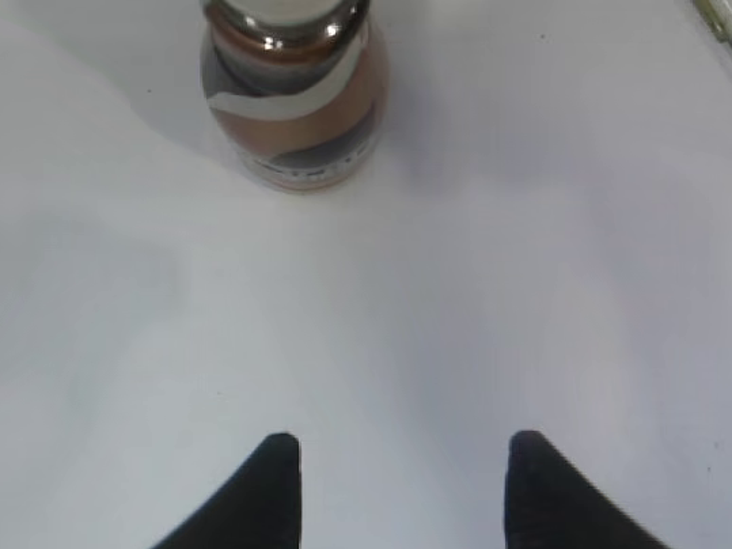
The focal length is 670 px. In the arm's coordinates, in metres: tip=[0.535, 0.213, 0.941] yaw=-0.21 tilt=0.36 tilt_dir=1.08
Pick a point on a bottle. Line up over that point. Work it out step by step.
Bottle: pixel (292, 68)
Going straight down, the gripper lands at: (358, 370)
Offset right in the picture ≈ -0.022 m
Offset up in the picture ≈ 0.084 m
Picture right, in the arm's axes = (cos(yaw), sin(yaw)) = (cos(-0.21), sin(-0.21)) = (0.978, -0.208)
Picture up, in the arm's axes = (-sin(yaw), cos(yaw)) = (0.208, 0.978)
Move = offset right × picture right + offset up × picture up = -0.022 × (0.978, -0.208) + 0.084 × (0.208, 0.978) = (-0.004, 0.087) m
Goal = tip + move = (0.535, 0.213) + (-0.004, 0.087) = (0.531, 0.300) m
Distance to move = √((-0.004)² + 0.087²) = 0.087 m
Lined up before the move (within 0.02 m)? 0.087 ≥ 0.02, so no
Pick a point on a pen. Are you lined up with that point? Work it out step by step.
Pen: pixel (731, 21)
Going straight down, the gripper lands at: (358, 370)
Offset right in the picture ≈ 0.164 m
Offset up in the picture ≈ 0.153 m
Picture right, in the arm's axes = (cos(yaw), sin(yaw)) = (cos(-0.21), sin(-0.21)) = (0.978, -0.208)
Picture up, in the arm's axes = (-sin(yaw), cos(yaw)) = (0.208, 0.978)
Move = offset right × picture right + offset up × picture up = 0.164 × (0.978, -0.208) + 0.153 × (0.208, 0.978) = (0.192, 0.116) m
Goal = tip + move = (0.535, 0.213) + (0.192, 0.116) = (0.727, 0.329) m
Distance to move = √(0.192² + 0.116²) = 0.224 m
Lined up (within 0.02 m)? 0.224 ≥ 0.02, so no
